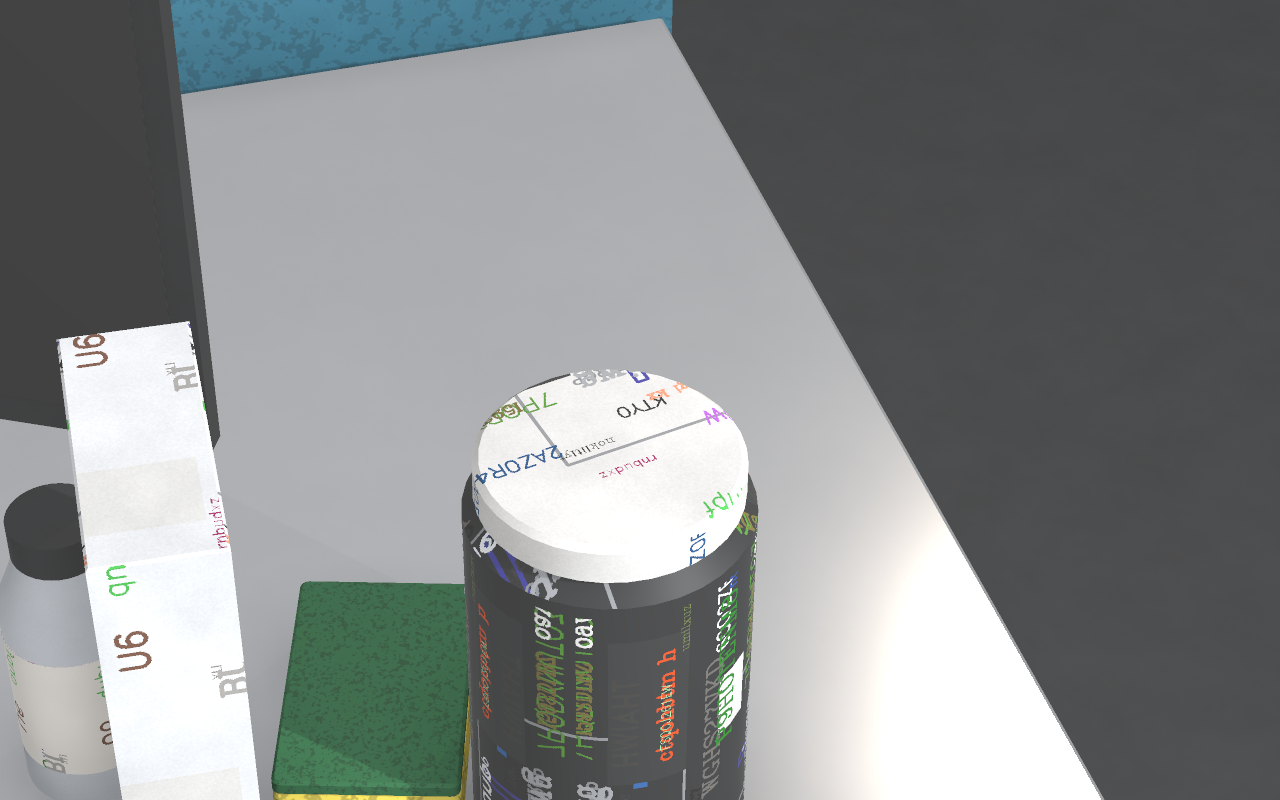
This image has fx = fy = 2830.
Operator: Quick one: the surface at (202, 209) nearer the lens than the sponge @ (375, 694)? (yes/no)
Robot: no
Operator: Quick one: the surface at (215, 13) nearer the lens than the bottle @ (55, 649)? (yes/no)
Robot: no
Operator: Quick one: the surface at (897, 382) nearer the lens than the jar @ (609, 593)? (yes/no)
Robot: no
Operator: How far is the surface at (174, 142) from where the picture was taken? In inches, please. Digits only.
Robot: 32.5
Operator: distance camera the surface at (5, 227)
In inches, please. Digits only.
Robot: 33.9
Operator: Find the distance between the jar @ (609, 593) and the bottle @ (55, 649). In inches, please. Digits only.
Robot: 7.4
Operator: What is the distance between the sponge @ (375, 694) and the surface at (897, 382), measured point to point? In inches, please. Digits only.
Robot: 63.7
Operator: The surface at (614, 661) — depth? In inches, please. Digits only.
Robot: 32.1
